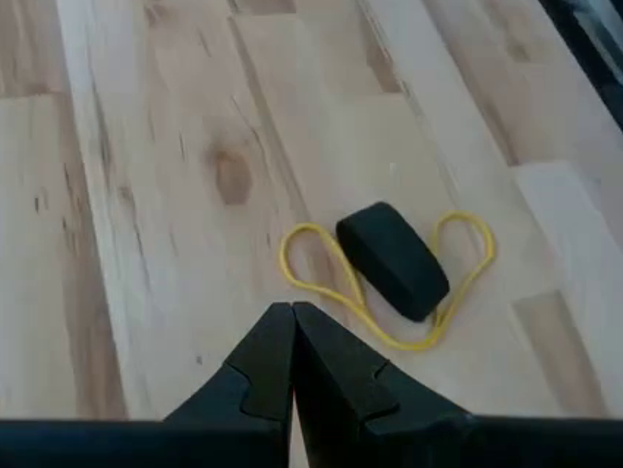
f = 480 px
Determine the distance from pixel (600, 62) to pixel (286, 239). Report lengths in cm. approx 26.1 centimetres
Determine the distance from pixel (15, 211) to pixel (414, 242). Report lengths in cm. approx 16.9 centimetres
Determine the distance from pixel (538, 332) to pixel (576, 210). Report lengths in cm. approx 8.1 centimetres
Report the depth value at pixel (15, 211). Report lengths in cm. Its depth is about 18.5 centimetres.
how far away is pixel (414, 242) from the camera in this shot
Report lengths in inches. Looks like 8.2 inches.
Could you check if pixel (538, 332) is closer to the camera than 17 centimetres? No
